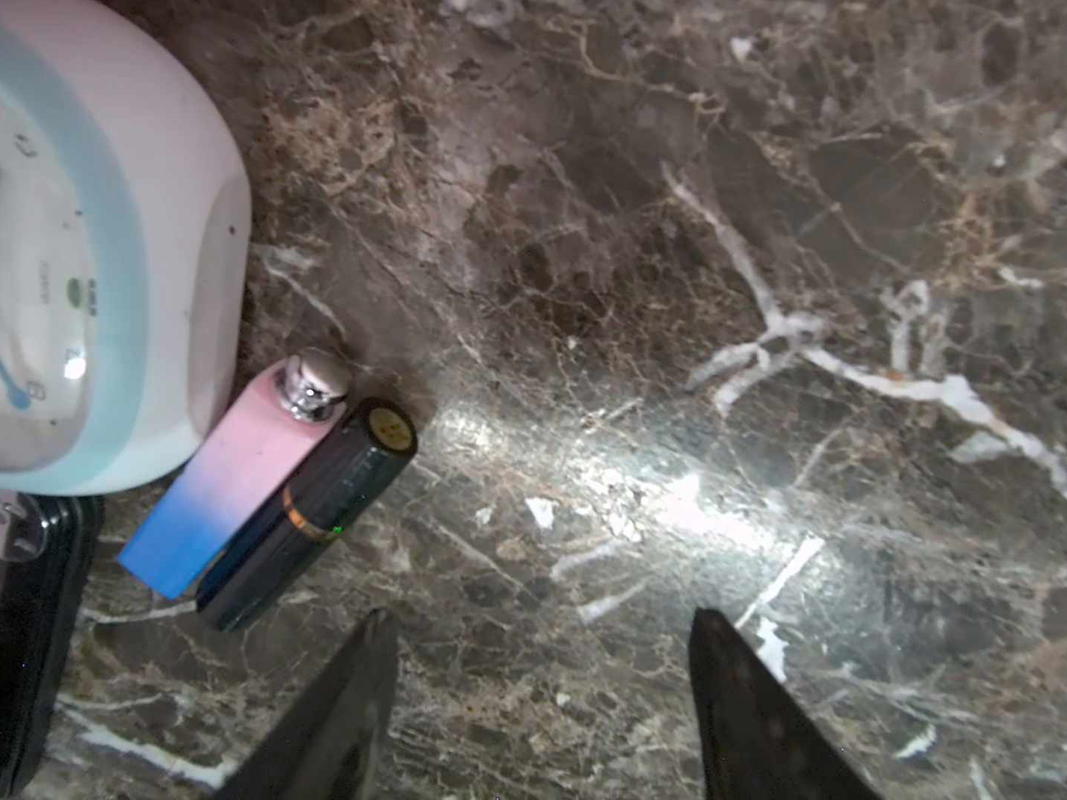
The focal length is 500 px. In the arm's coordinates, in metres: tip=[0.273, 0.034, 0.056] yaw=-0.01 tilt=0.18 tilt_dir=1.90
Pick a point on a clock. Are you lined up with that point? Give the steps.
Clock: pixel (49, 197)
Going straight down, the gripper lands at: (555, 490)
Offset right in the picture ≈ -0.091 m
Offset up in the picture ≈ 0.075 m
Picture right, in the arm's axes = (cos(yaw), sin(yaw)) = (cos(-0.01), sin(-0.01)) = (1.000, -0.010)
Picture up, in the arm's axes = (-sin(yaw), cos(yaw)) = (0.010, 1.000)
Move = offset right · picture right + offset up · picture up = -0.091 · (1.000, -0.010) + 0.075 · (0.010, 1.000) = (-0.090, 0.076) m
Target = tip + move = (0.273, 0.034) + (-0.090, 0.076) = (0.183, 0.110) m
Length of the move = √((-0.090)² + 0.076²) = 0.118 m
Lined up (within 0.02 m)? 0.118 ≥ 0.02, so no
